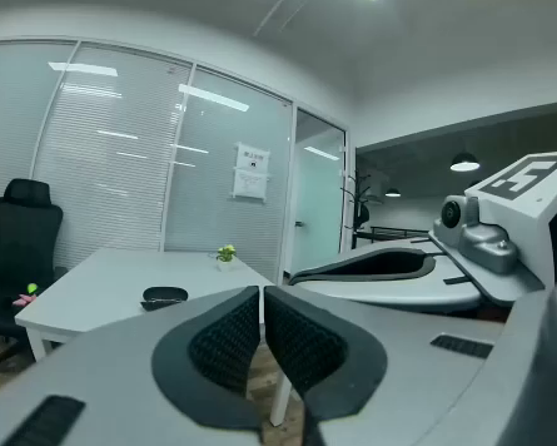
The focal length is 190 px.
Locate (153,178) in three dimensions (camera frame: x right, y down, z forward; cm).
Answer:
(-89.4, -30.2, 115.3)

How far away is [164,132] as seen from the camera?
114.6cm

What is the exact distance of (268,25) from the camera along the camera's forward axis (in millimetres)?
1428

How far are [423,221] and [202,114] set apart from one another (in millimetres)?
3439

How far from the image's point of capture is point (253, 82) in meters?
1.454

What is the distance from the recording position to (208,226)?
1.424 metres

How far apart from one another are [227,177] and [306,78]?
154.5 cm

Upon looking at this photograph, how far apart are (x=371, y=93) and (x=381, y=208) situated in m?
2.014

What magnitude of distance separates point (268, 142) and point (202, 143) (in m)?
0.615

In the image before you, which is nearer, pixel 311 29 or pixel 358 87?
pixel 311 29

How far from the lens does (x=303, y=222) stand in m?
1.993

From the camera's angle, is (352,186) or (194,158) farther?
(352,186)

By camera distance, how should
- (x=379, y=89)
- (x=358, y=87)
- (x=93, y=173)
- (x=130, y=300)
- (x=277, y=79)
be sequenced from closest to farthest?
(x=130, y=300) < (x=93, y=173) < (x=277, y=79) < (x=379, y=89) < (x=358, y=87)

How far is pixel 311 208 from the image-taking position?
2040mm

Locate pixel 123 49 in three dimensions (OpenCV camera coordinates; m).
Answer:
(-1.199, -1.334, 0.807)

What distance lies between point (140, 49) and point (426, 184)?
401.5 cm

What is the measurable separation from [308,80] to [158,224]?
2180 mm

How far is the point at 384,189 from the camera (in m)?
3.013

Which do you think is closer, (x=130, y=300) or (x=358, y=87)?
(x=130, y=300)

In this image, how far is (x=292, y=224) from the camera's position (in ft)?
6.271

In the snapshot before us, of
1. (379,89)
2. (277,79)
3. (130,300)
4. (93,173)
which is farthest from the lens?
(379,89)

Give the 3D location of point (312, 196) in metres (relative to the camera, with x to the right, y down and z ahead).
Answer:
(0.370, -0.288, 2.034)

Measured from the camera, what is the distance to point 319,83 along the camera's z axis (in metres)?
1.934
